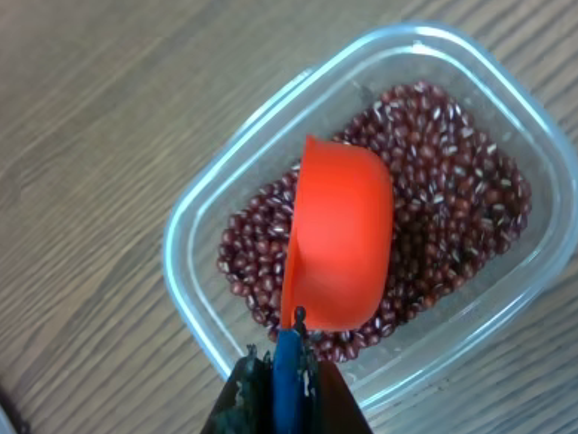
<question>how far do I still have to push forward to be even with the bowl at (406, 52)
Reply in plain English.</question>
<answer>Counting only the direction the gripper points, the bowl at (406, 52) is ahead of the jaw tips by 12.5 centimetres.</answer>
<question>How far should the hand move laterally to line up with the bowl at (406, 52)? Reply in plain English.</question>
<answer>The lateral shift required before the jaws line up with the bowl at (406, 52) is 4.0 centimetres to the right.</answer>
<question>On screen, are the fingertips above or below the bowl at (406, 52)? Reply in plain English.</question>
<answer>In the image, the fingertips are below the bowl at (406, 52).</answer>
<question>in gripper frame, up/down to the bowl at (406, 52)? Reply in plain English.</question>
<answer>Seen from the wrist camera, the bowl at (406, 52) sits off the gripper axis vertically, at 4.8 centimetres up.</answer>
